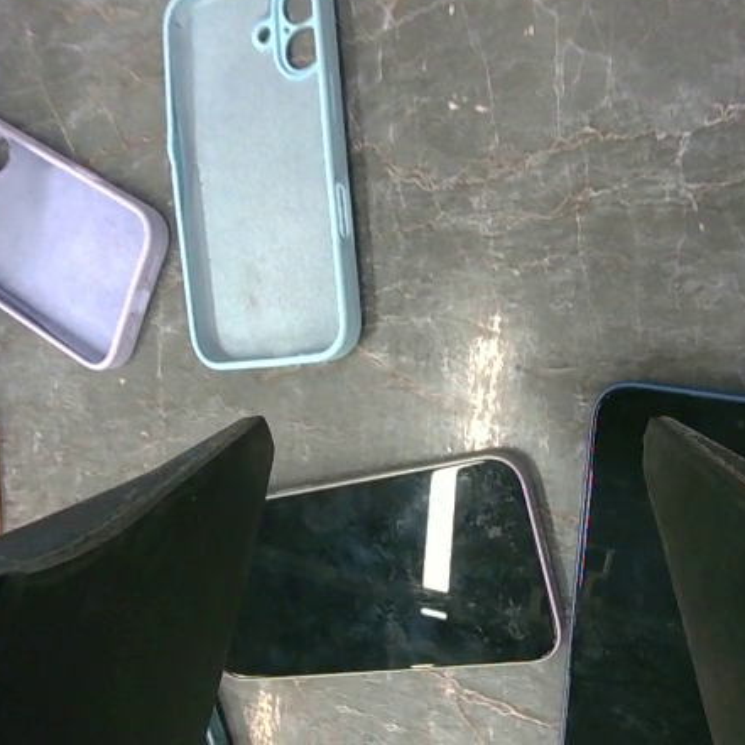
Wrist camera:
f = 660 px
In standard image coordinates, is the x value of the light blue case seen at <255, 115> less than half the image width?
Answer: yes
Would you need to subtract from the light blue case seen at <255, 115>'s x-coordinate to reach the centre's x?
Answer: no
